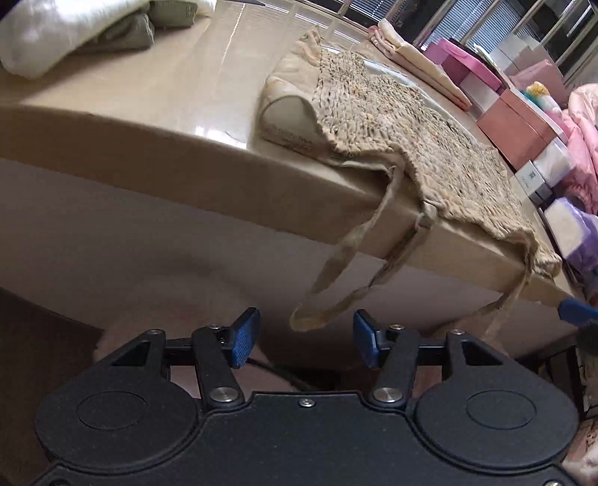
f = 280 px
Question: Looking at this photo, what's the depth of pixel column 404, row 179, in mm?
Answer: 137 mm

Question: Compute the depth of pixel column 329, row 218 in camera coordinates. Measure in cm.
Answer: 13 cm

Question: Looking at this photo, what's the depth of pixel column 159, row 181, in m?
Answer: 0.11 m

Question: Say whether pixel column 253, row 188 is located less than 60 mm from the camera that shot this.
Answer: no

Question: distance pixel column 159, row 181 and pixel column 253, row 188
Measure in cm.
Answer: 4 cm

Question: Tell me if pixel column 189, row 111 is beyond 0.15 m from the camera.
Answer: no

